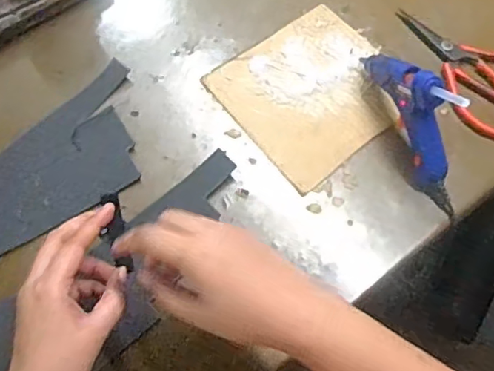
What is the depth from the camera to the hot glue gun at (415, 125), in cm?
49.9
